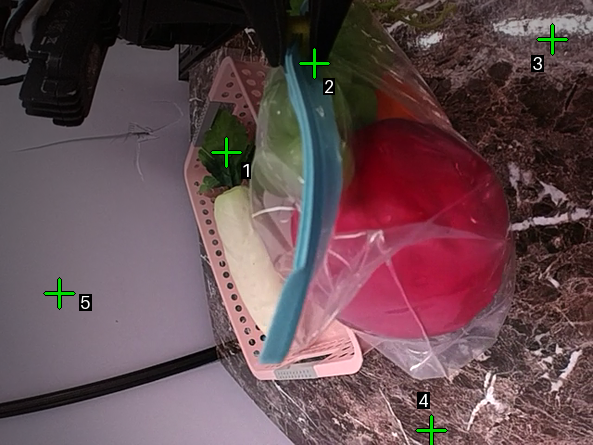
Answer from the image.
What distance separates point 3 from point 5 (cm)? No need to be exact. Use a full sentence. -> Point 5 lies at a distance from point 3 of about 88 cm.
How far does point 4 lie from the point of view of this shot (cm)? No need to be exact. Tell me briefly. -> The picture puts point 4 at a depth of 25 cm.
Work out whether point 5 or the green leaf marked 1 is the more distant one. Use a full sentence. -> When point 5 and the green leaf marked 1 are compared by camera distance, the farther is point 5.
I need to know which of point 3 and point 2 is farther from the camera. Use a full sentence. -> Depth comparison of point 3 and point 2: the farther is point 3.
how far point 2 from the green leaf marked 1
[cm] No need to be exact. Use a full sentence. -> The green leaf marked 1 lies at a distance from point 2 of about 29 cm.
